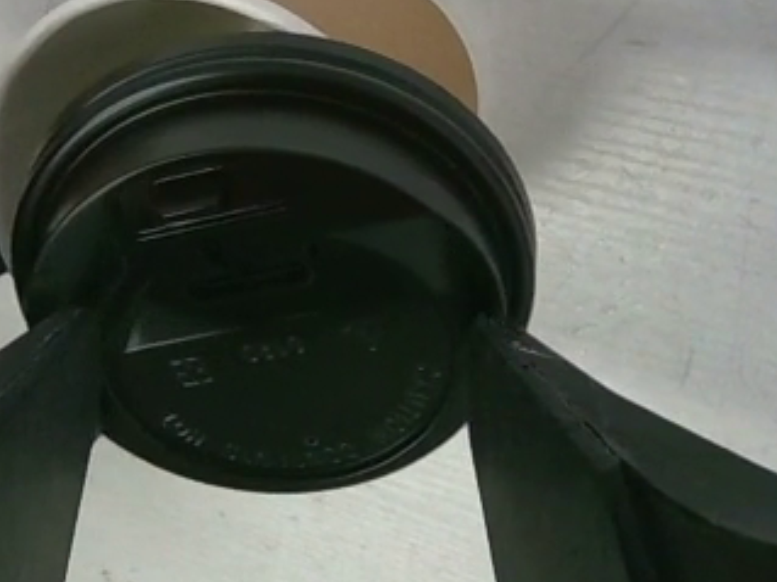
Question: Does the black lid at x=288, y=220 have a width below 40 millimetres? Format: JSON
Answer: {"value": false}

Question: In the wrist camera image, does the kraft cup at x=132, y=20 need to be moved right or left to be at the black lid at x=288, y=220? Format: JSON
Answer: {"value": "right"}

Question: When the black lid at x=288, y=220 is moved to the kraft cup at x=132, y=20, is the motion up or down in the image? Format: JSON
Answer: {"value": "up"}

